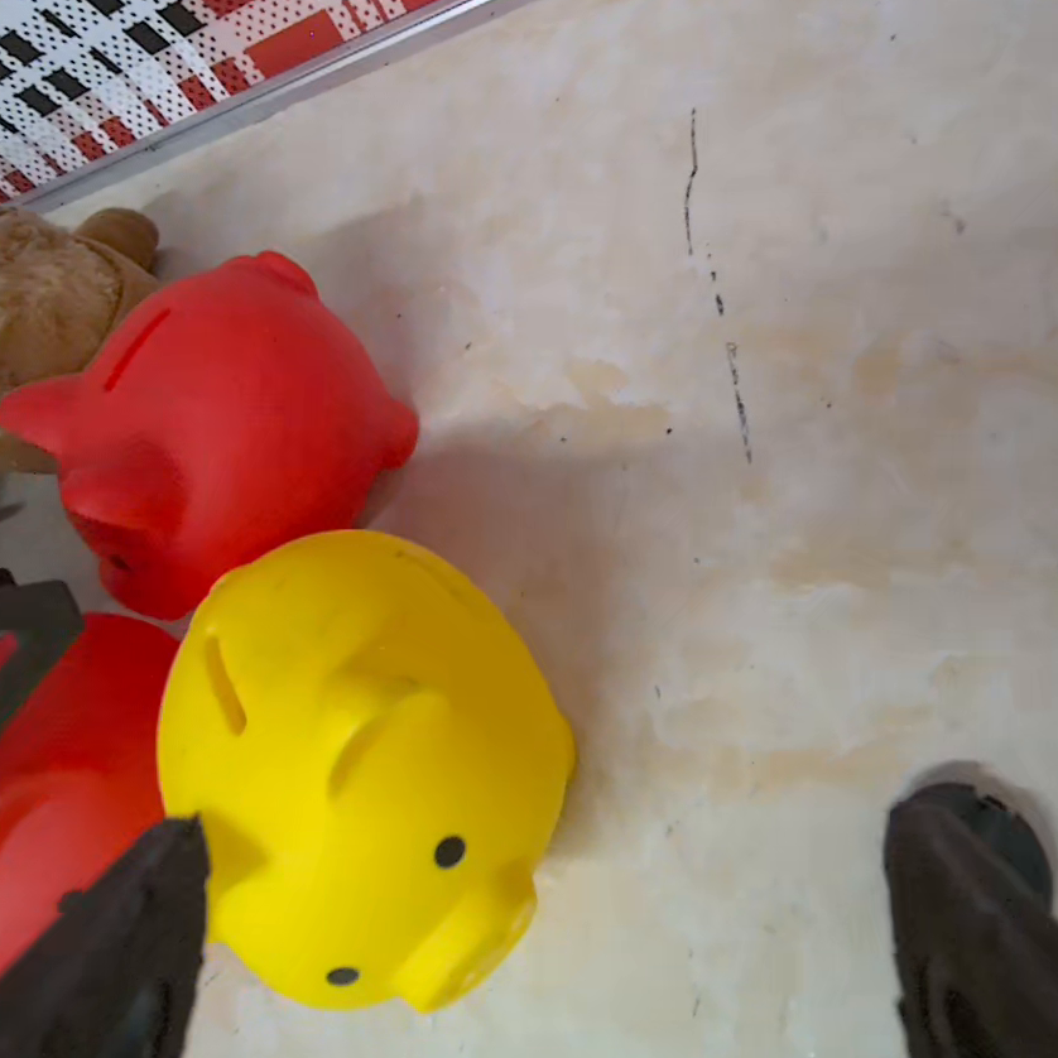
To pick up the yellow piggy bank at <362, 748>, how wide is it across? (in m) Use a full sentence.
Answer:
The width across the yellow piggy bank at <362, 748> works out to 0.098 m.
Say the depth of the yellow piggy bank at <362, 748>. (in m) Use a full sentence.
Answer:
From where the picture was taken, the yellow piggy bank at <362, 748> is about 0.180 m away.
